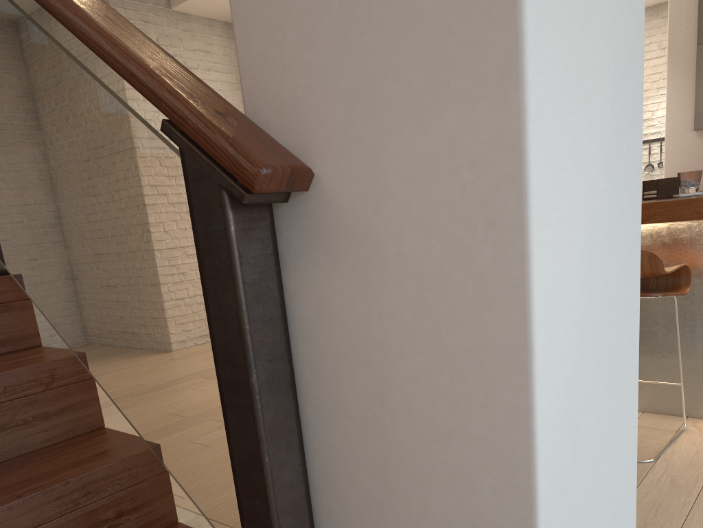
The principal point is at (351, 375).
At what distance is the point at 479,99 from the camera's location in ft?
2.19

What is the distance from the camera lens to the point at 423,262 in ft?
2.53

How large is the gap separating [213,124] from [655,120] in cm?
713

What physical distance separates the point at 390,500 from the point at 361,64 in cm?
61

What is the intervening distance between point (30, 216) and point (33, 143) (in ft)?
0.54

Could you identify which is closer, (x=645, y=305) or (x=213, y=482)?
(x=213, y=482)

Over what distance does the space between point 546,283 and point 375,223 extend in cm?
24

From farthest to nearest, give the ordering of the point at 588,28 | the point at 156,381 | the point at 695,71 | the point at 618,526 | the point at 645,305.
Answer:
the point at 695,71, the point at 645,305, the point at 156,381, the point at 618,526, the point at 588,28

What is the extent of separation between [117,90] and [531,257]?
16.8 ft

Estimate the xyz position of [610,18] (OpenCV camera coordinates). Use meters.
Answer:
(0.35, -0.48, 0.81)

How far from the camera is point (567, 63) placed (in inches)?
27.9

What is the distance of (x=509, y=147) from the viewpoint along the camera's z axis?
0.66 m

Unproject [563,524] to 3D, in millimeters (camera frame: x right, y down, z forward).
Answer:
(293, 206, 828)

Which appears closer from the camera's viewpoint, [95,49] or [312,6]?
[312,6]

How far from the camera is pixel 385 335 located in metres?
0.84

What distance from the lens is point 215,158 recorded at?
0.81 m

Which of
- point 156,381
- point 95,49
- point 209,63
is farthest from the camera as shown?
point 209,63

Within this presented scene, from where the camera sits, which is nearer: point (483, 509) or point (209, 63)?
point (483, 509)

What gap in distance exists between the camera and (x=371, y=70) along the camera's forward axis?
2.45 ft

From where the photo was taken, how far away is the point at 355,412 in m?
0.91

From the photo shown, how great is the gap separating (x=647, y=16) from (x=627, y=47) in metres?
6.95

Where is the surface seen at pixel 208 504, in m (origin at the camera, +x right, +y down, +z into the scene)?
(-0.27, 0.25, 1.15)

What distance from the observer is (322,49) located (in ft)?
2.57
